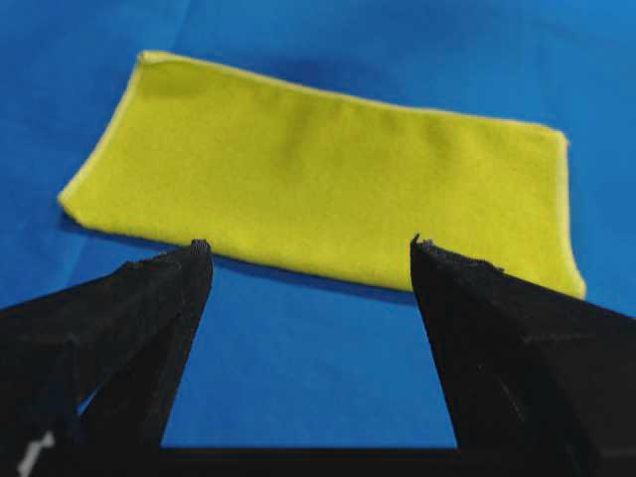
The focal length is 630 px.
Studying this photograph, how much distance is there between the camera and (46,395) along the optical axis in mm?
89

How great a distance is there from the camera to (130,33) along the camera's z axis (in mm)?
466

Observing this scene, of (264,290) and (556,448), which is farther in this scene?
(264,290)

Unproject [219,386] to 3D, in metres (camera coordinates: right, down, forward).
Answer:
(-0.044, 0.076, 0.319)

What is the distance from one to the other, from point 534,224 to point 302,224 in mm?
131

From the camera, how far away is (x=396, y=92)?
0.44 m

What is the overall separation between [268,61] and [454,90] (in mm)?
134

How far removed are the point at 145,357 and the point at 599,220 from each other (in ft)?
1.05

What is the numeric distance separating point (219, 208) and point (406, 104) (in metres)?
0.15

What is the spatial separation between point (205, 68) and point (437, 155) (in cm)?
16.5

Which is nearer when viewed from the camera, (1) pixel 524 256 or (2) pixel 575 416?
(2) pixel 575 416

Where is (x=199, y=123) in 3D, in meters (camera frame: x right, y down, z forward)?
(-0.069, -0.071, 0.407)

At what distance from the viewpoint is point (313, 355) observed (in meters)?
0.33

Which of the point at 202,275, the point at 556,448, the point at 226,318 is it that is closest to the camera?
the point at 556,448

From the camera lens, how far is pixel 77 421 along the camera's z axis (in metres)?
0.09

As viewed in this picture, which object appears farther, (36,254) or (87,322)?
(36,254)

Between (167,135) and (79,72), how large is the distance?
0.10 metres

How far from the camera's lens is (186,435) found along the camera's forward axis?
0.999 feet

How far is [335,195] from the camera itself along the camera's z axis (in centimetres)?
37.3

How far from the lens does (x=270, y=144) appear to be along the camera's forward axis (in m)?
0.40

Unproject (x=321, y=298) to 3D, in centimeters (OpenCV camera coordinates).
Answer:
(0.8, 3.5, 34.7)

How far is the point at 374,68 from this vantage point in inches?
17.90

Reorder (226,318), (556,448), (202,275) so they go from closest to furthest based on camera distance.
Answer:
(556,448)
(202,275)
(226,318)
